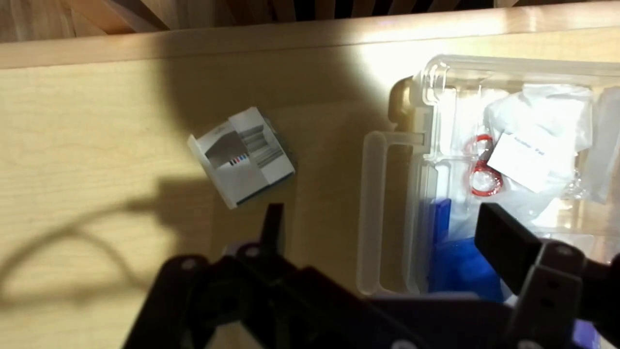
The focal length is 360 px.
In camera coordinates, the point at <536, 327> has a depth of 74 millimeters.
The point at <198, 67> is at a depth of 311 millimeters.
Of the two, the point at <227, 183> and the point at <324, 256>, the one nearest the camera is the point at <227, 183>.
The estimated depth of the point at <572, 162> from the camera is 306 millimeters.
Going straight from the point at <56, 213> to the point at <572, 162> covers 461 millimeters.
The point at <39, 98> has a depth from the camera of 313 millimeters.
